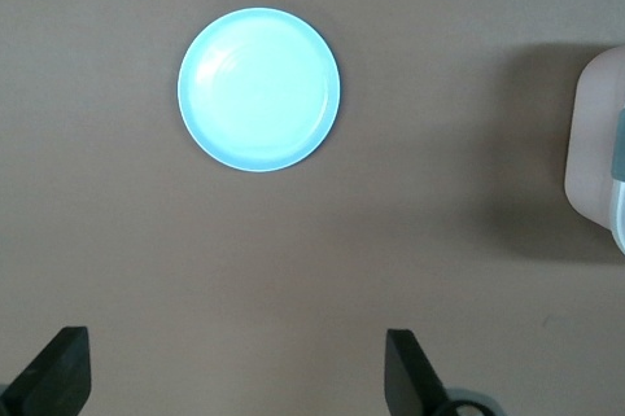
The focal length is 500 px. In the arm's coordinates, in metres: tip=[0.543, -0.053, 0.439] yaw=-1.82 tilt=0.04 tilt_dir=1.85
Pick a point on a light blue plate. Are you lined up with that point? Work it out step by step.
Light blue plate: pixel (259, 77)
Going straight down, the gripper lands at: (274, 178)
Error right in the picture ≈ -0.015 m
Error up in the picture ≈ 0.120 m
Picture right, in the arm's axes = (cos(yaw), sin(yaw)) = (cos(-1.82), sin(-1.82)) = (-0.247, -0.969)
Picture up, in the arm's axes = (-sin(yaw), cos(yaw)) = (0.969, -0.247)
Move = error right * picture right + error up * picture up = -0.015 * (-0.247, -0.969) + 0.120 * (0.969, -0.247) = (0.120, -0.015) m
New position = tip + move = (0.543, -0.053) + (0.120, -0.015) = (0.663, -0.068) m
Length of the move = sqrt(0.120^2 + (-0.015)^2) = 0.121 m
Lined up (within 0.02 m)? 0.121 >= 0.02, so no
